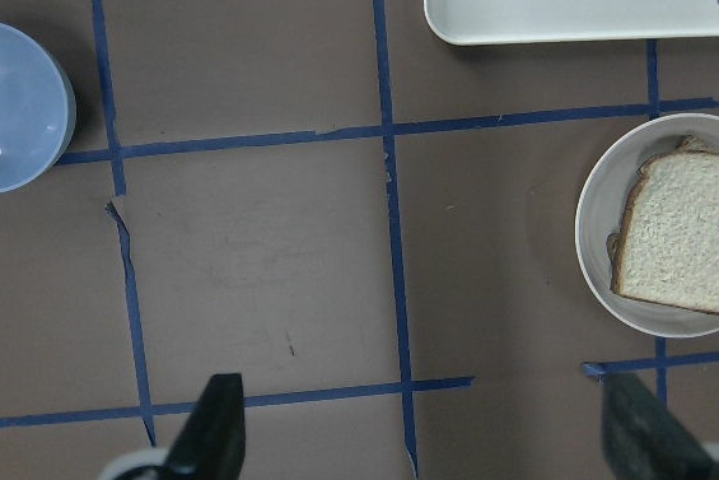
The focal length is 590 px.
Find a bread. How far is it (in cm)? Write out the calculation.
Location: (684, 243)
Edge pixels: (672, 304), (706, 145)
Size in pixels = sqrt((706 - 672)^2 + (304 - 145)^2) = 163 px
True size: about 14.2 cm
Distance = focal length * true size / size in pixels = 590 * 14.2 / 163 = 51.4 cm
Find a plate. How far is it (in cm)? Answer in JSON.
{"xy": [607, 186], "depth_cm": 52.8}
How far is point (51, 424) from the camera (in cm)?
53.5
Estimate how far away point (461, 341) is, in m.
0.541
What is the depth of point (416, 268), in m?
0.533
